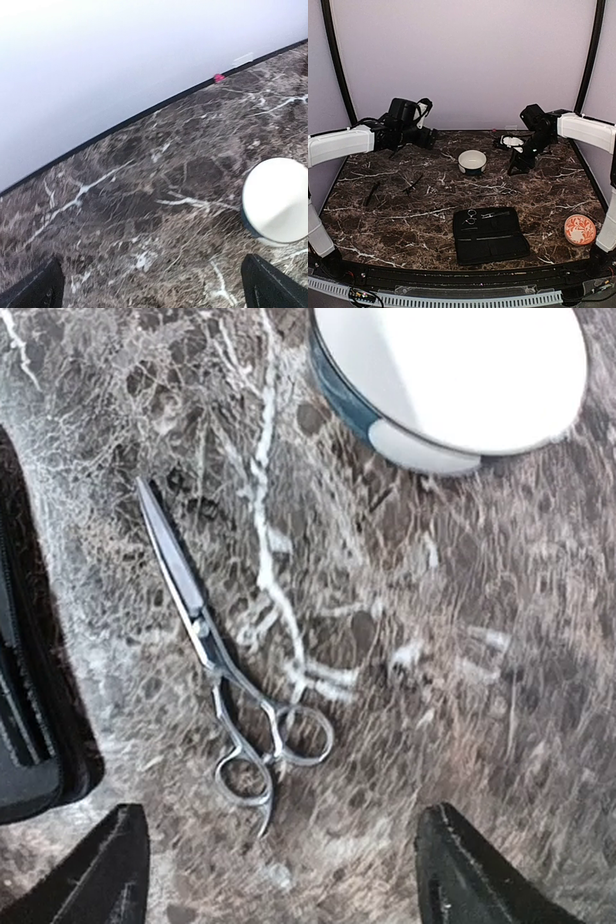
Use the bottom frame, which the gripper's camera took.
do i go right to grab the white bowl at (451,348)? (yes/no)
Yes.

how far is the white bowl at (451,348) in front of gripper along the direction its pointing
About 11.2 centimetres.

